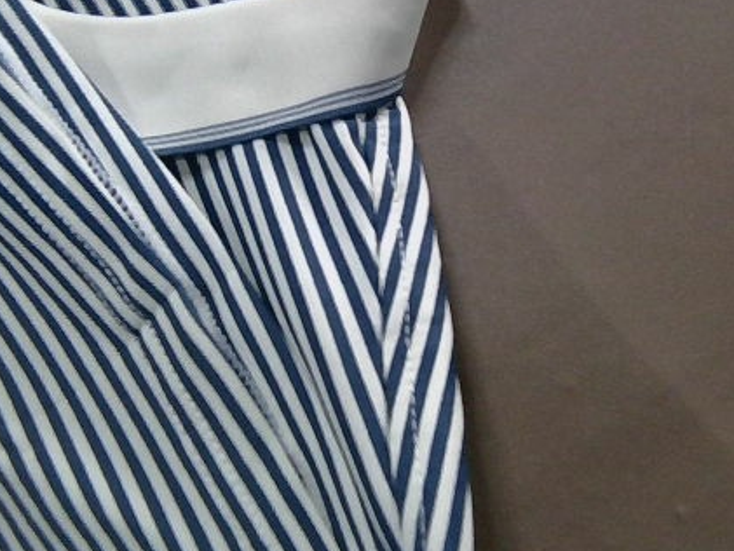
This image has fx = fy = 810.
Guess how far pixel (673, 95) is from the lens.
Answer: The depth is 7.6in.
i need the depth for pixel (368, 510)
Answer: 7.0in.
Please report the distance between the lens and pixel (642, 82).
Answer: It's roughly 7.7in from the lens.
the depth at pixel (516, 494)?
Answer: It's roughly 7.4in from the lens.
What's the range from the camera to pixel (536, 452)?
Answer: It's roughly 7.5in from the lens.
